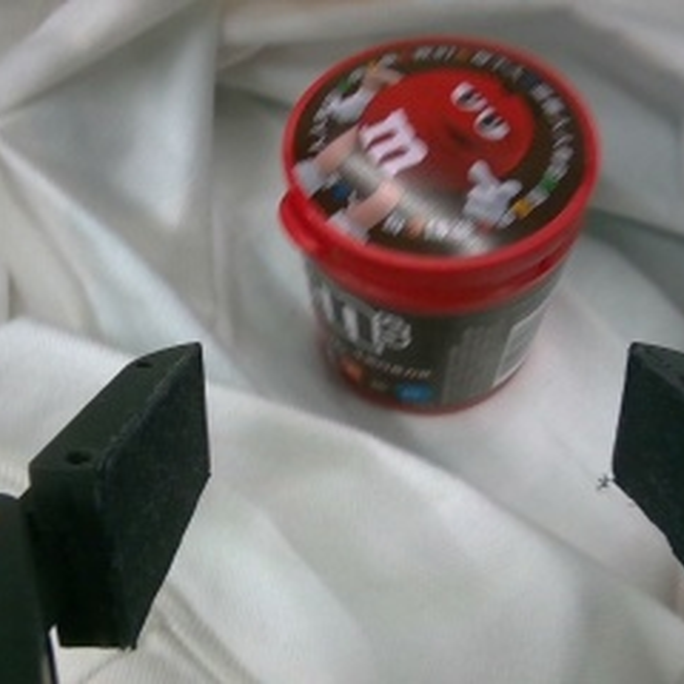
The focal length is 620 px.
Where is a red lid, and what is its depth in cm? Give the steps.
Position in the image: (440, 146)
Opposite edges: (286, 173), (594, 173)
Size in pixels = 594 − 286 = 308 px
True size ≈ 6.0 cm
Depth = focal length × true size ÷ size in pixels = 620 × 6.0 ÷ 308 = 12.1 cm
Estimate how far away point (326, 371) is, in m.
0.181
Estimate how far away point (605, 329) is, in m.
0.181
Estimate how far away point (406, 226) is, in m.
0.114
